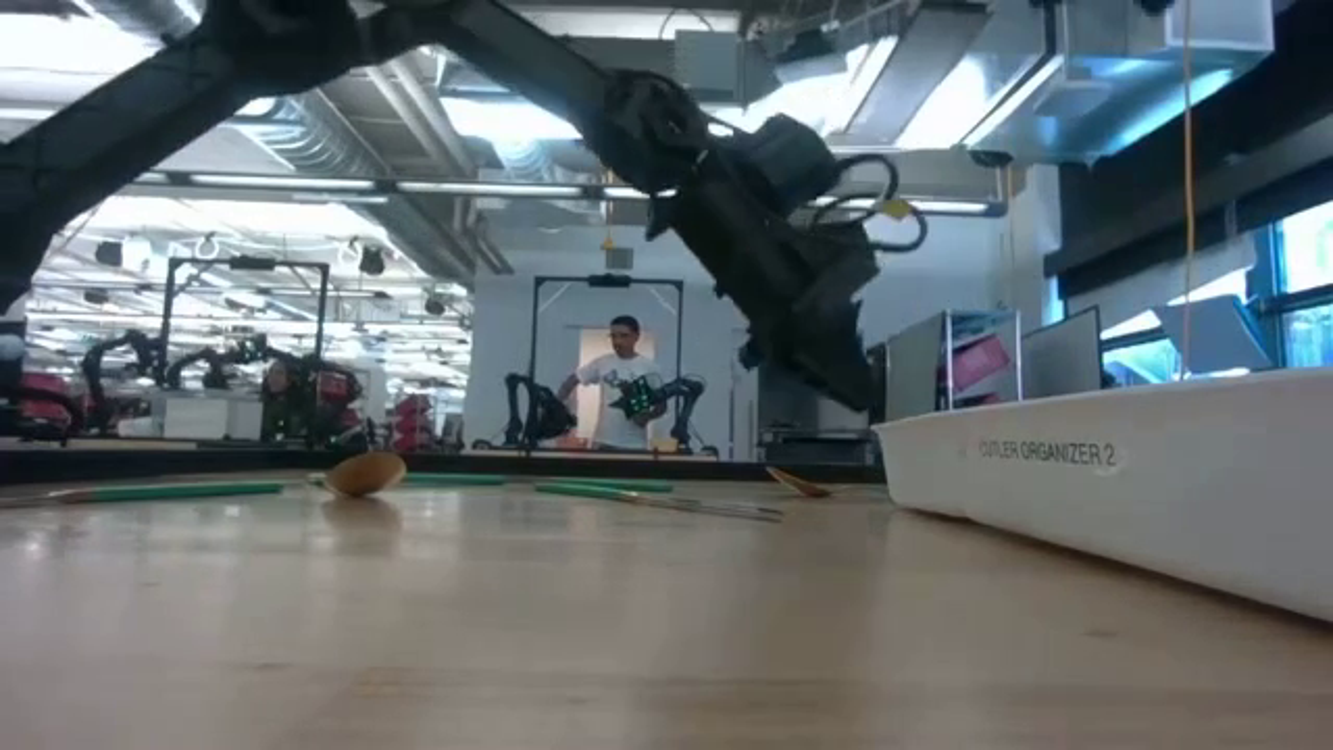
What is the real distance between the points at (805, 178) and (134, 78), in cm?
43.8
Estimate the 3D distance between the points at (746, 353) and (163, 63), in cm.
43.3
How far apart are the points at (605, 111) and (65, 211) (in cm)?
33.8
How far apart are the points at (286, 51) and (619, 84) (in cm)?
21.3
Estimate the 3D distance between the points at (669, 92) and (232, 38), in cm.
27.5
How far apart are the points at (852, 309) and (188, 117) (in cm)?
44.5
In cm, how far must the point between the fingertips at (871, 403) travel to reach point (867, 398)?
1.8
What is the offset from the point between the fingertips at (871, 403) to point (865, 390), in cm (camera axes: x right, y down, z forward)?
-1.0, -1.0, -1.7
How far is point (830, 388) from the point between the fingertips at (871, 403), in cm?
3.2
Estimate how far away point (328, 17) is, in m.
0.427
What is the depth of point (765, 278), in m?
0.488
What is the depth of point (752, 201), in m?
0.529
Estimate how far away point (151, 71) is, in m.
0.405
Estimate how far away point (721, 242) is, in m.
0.493
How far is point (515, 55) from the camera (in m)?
0.466
